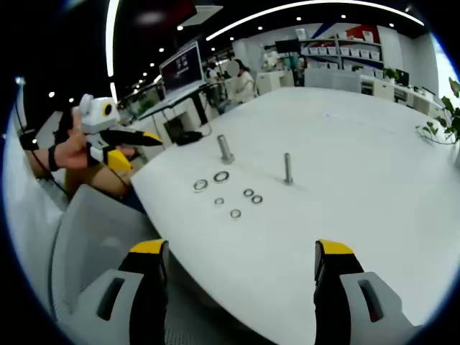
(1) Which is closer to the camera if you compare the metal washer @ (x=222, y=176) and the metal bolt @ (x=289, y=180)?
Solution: the metal bolt
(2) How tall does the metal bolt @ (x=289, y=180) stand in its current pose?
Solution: 55 mm
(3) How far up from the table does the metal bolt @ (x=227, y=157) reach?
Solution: 66 mm
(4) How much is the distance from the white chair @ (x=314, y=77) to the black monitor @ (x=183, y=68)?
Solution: 926 mm
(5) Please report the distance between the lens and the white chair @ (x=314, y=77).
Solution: 872 mm
